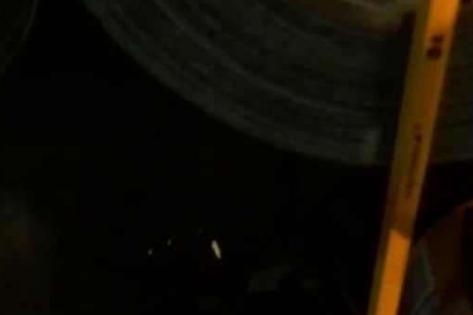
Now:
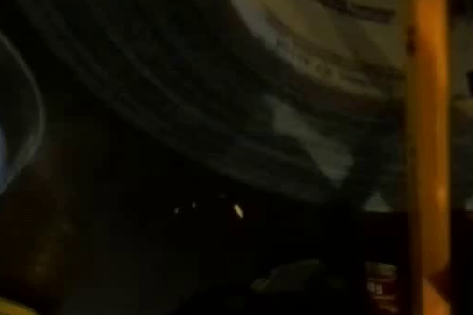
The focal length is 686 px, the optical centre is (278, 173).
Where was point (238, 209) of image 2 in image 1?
[216, 248]
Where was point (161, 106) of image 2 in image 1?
[154, 23]
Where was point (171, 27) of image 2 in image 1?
out of view
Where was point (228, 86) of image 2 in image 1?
out of view
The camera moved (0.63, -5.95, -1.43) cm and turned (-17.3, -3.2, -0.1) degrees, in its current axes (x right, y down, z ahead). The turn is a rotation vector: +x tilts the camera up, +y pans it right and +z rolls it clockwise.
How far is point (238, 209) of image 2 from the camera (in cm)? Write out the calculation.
Same point in image 1: (216, 248)
Lens distortion: small
Corrected for the turn = (216, 248) rotated by (17.3, 3.2, 0.1) degrees = (254, 39)
Shift in y = 39 - 209 = -170 px
Pixels from centre = 39 - 173 = -134 px
Depth = (focal length * move down - pixels from centre * move ahead) / shift = (686 * (-5.95) - (-134) * (-1.43)) / (-170) = (-4081.7 - 191.62) / (-170) = -4273.32 / (-170) = 25.1 cm
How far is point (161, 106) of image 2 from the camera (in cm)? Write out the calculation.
Same point in image 1: (154, 23)
Lens distortion: small
Corrected for the turn = (154, 23) rotated by (17.3, 3.2, 0.1) degrees = (181, -215)
Shift in y = -215 - 106 = -321 px
Pixels from centre = -215 - 173 = -388 px
Depth = (focal length * move down - pixels from centre * move ahead) / shift = (686 * (-5.95) - (-388) * (-1.43)) / (-321) = (-4081.7 - 554.84) / (-321) = -4636.54 / (-321) = 14.4 cm
